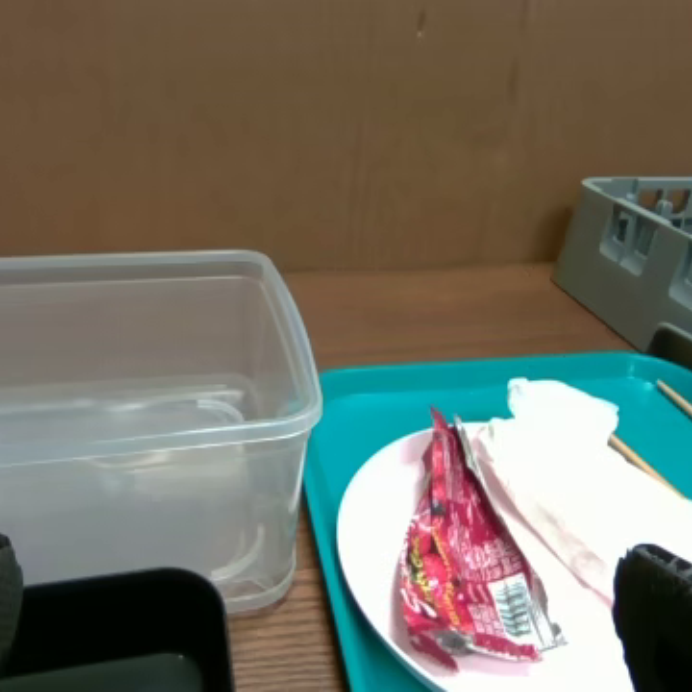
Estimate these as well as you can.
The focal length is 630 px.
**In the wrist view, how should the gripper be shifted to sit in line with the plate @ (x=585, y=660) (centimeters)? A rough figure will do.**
11 cm right, 16 cm down

